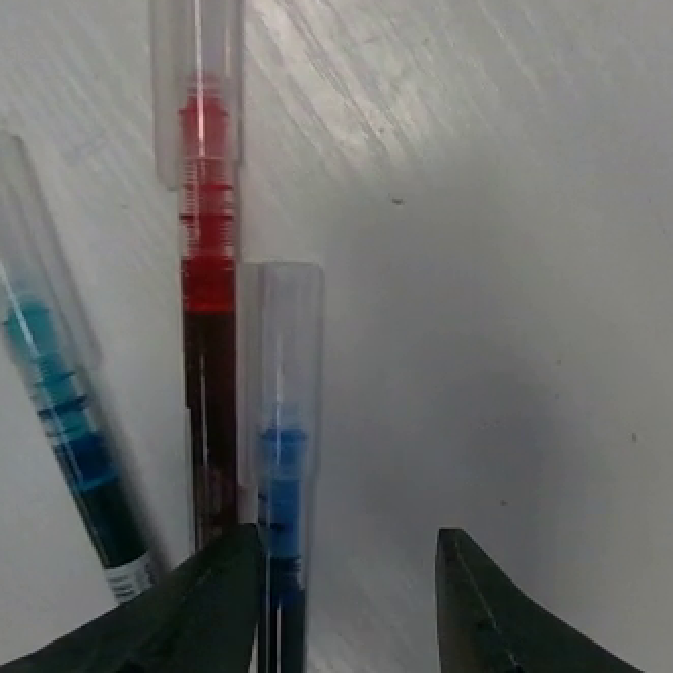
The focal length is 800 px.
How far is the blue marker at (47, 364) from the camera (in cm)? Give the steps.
Physical span ~ 1.4 cm
Opposite edges: (22, 375), (92, 347)
Apparent span = sqrt((92 - 22)**2 + (375 - 347)**2) = 75 px
Distance from the camera = focal length * physical span / apparent span = 800 * 1.4 / 75 = 14.9 cm
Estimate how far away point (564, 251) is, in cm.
14.6
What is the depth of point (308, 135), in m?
0.140
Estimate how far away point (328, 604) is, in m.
0.165
